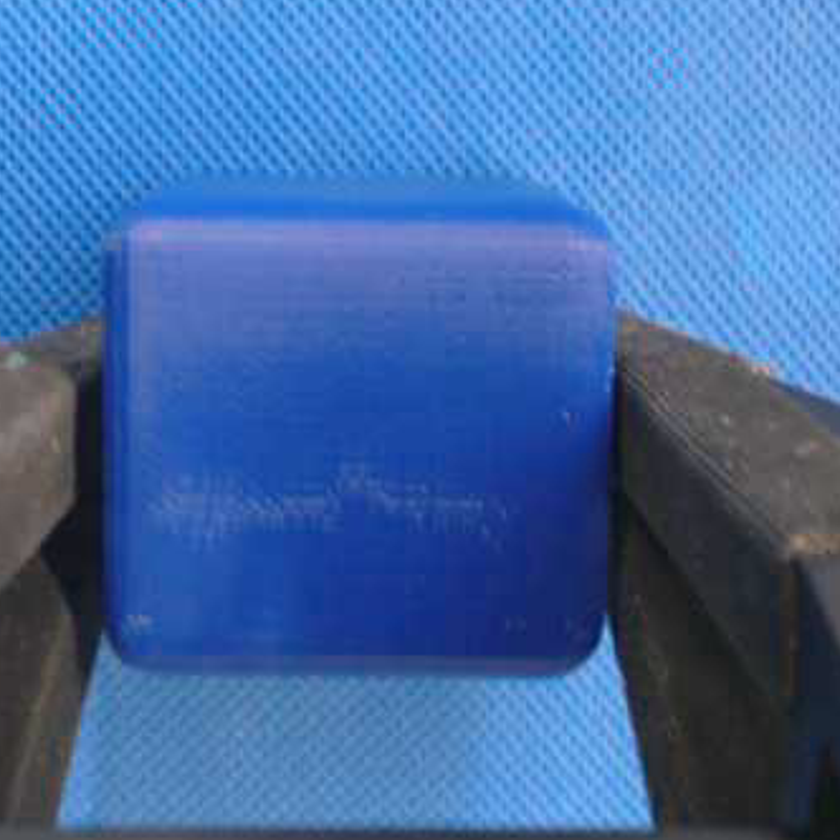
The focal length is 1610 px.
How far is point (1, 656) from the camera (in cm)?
13.2
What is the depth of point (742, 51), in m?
0.167
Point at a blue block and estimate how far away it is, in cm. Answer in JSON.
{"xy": [360, 373], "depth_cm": 12.9}
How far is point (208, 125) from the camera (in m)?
0.167
